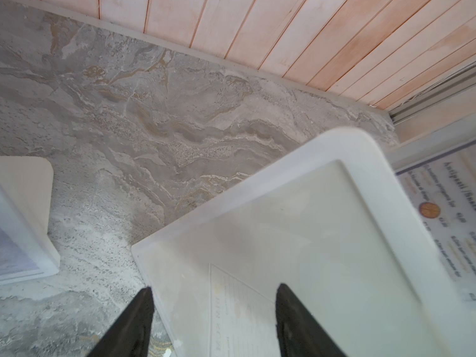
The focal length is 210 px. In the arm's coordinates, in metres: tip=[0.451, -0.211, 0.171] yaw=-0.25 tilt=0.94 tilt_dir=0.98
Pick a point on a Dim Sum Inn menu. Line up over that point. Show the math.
Dim Sum Inn menu: at (461, 187)
Going straight down, the gripper lands at: (163, 282)
Gap right in the picture ≈ 0.222 m
Gap up in the picture ≈ 0.069 m
Picture right, in the arm's axes = (cos(yaw), sin(yaw)) = (cos(-0.25), sin(-0.25)) = (0.969, -0.247)
Picture up, in the arm's axes = (-sin(yaw), cos(yaw)) = (0.247, 0.969)
Move = gap right × picture right + gap up × picture up = 0.222 × (0.969, -0.247) + 0.069 × (0.247, 0.969) = (0.232, 0.012) m
New position = tip + move = (0.451, -0.211) + (0.232, 0.012) = (0.683, -0.199) m
Distance to move = √(0.232² + 0.012²) = 0.232 m
Lined up before the move (within 0.02 m)? 0.232 ≥ 0.02, so no
